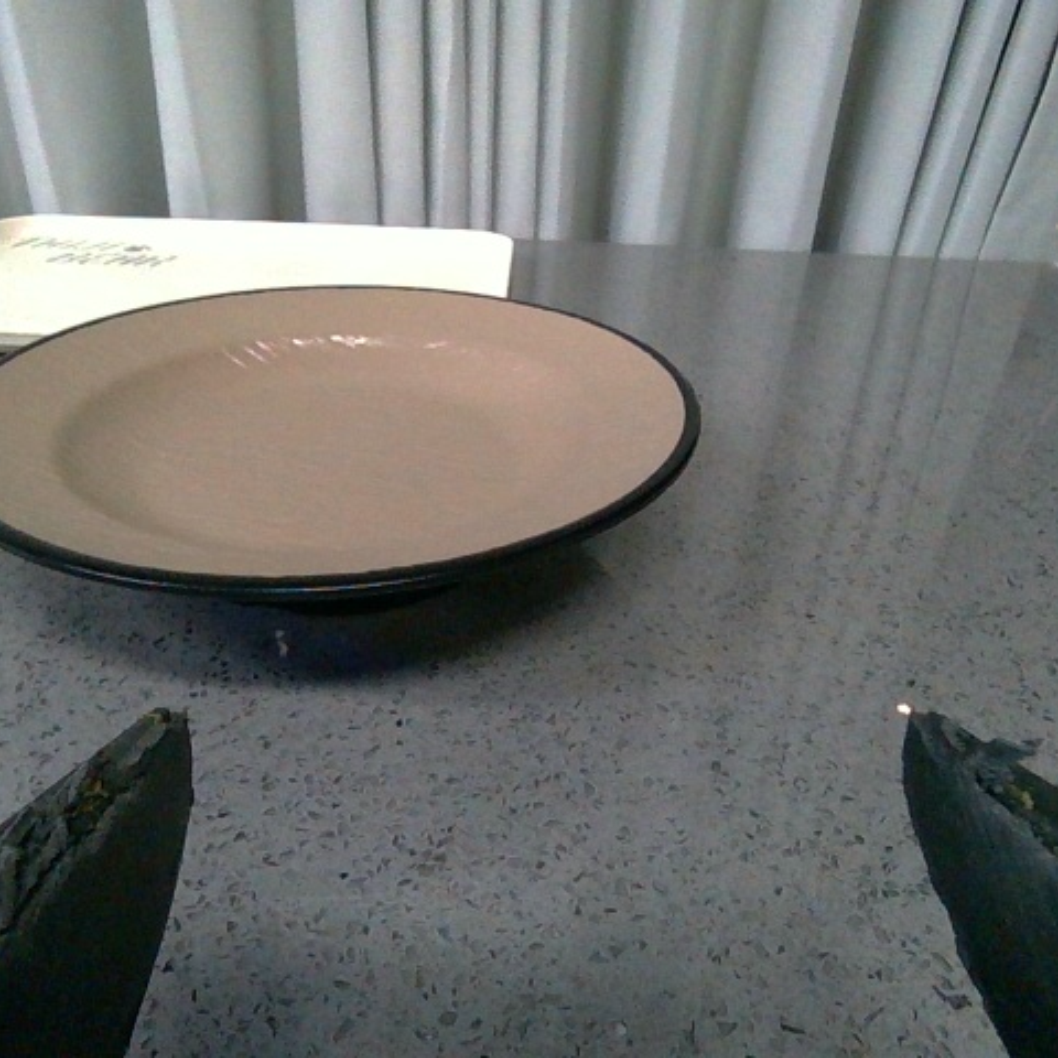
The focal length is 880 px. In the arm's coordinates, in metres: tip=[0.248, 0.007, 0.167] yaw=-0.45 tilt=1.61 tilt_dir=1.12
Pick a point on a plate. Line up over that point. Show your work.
Plate: pixel (311, 433)
Going straight down, the gripper lands: below the image
Offset right in the image ≈ -0.062 m
Offset up in the image ≈ 0.219 m
Image right, in the arm's axes = (cos(yaw), sin(yaw)) = (cos(-0.45), sin(-0.45)) = (0.900, -0.435)
Image up, in the arm's axes = (-sin(yaw), cos(yaw)) = (0.435, 0.900)
Move = offset right · image right + offset up · image up = -0.062 · (0.900, -0.435) + 0.219 · (0.435, 0.900) = (0.039, 0.224) m
Target = tip + move = (0.248, 0.007) + (0.039, 0.224) = (0.287, 0.231) m
Length of the move = √(0.039² + 0.224²) = 0.227 m
Already lined up (within 0.02 m)? 0.227 ≥ 0.02, so no
